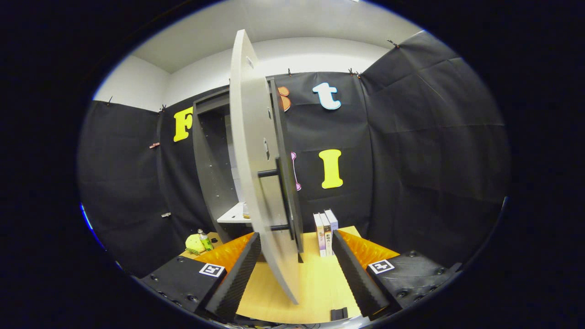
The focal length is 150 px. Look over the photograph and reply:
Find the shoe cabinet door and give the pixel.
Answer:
(256, 183)

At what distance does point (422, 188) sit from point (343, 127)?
2.384 feet

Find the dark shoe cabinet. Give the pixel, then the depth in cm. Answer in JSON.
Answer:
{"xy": [208, 169], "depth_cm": 59.9}

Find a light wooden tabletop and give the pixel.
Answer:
(315, 283)

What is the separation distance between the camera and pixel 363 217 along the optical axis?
43.24 inches

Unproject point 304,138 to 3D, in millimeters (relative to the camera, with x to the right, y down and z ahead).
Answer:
(55, -253, 1001)

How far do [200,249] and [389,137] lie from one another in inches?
59.75

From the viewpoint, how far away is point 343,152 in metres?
1.030

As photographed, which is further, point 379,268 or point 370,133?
point 370,133

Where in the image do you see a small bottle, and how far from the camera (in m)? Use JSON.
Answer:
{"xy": [204, 240], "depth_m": 0.658}

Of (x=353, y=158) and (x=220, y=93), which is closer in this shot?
(x=220, y=93)

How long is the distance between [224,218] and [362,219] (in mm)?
1038

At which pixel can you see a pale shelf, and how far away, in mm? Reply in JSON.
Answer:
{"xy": [234, 214], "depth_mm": 636}

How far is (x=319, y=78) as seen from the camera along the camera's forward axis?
971 millimetres

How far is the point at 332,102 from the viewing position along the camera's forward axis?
0.989m

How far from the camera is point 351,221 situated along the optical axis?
1.093 metres

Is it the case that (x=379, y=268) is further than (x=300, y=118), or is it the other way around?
(x=300, y=118)

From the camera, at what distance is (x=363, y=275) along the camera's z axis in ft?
0.208

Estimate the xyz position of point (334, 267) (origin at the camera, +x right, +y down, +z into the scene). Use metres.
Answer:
(0.178, 0.509, 0.535)

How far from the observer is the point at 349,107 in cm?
100.1

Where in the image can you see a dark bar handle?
[283,201]

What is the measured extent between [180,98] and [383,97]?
65.39 inches

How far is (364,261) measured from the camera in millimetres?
81
